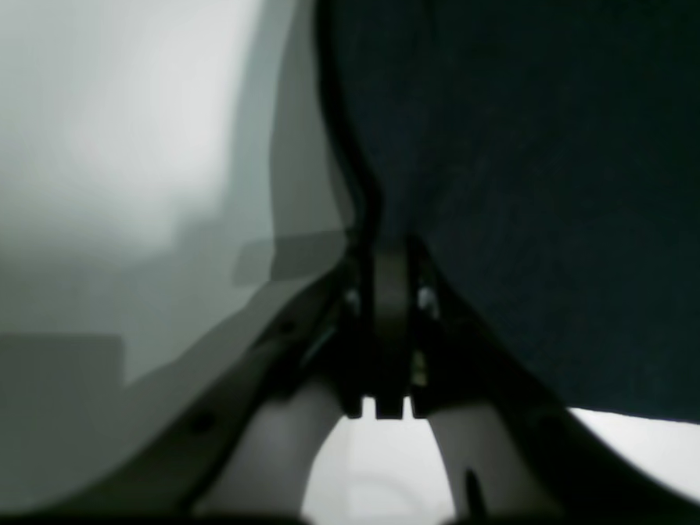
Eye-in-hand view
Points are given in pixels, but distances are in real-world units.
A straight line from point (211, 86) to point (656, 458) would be 0.184 metres long.
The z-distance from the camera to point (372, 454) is 0.133 metres.
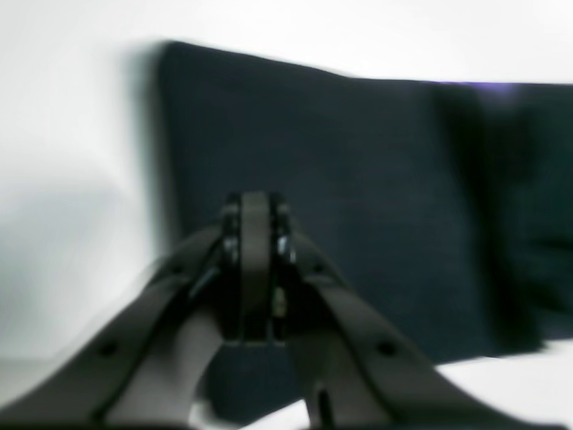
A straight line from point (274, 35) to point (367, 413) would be 0.201 metres long.
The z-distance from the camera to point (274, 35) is 0.204 metres.
